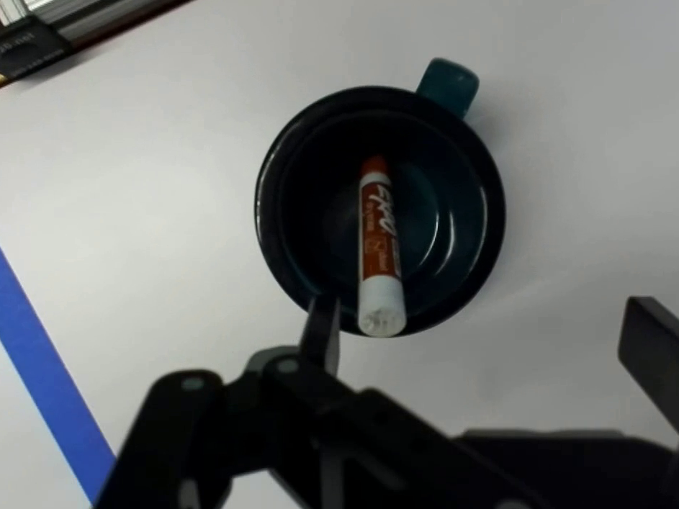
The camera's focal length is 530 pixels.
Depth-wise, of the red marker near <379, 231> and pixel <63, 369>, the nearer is the red marker near <379, 231>.
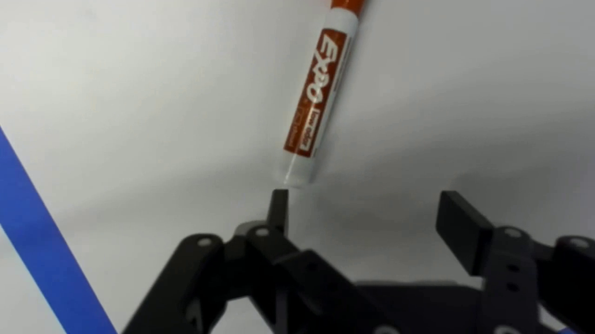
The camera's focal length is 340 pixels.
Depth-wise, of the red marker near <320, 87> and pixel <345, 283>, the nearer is pixel <345, 283>.
